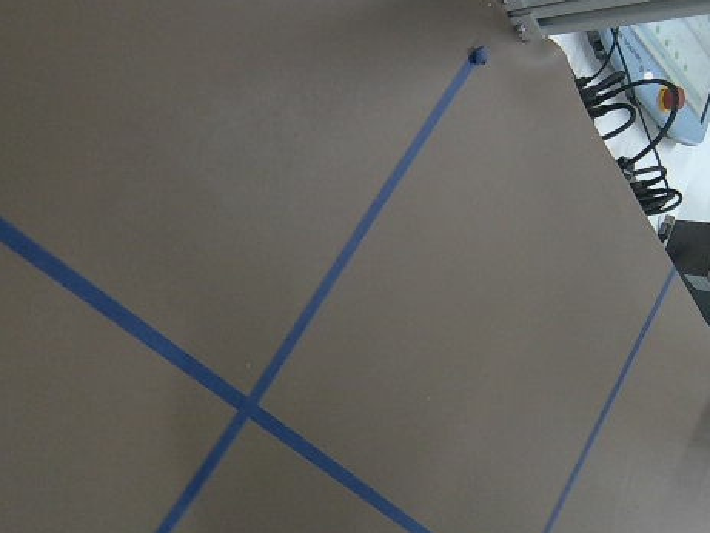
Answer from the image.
What depth does the camera see the spot at pixel 498,328 at? Give it in meters. around 0.629 m
Would the spot at pixel 210,402 be farther from the viewpoint than the spot at pixel 692,413? Yes or no? no
Guess how far the spot at pixel 529,273 is from the lens. Give it in meters. around 0.647 m
How far is the spot at pixel 562,177 from me, looking through this camera? Give it in meters. around 0.661 m
What is the distance between the camera and the spot at pixel 699,125? Give it in meters. around 0.972 m
distance from camera to the spot at pixel 659,515? Give it in meters. around 0.876 m
Between the spot at pixel 529,273 and the spot at pixel 699,125, what's the distance? Give it in meters. around 0.493 m
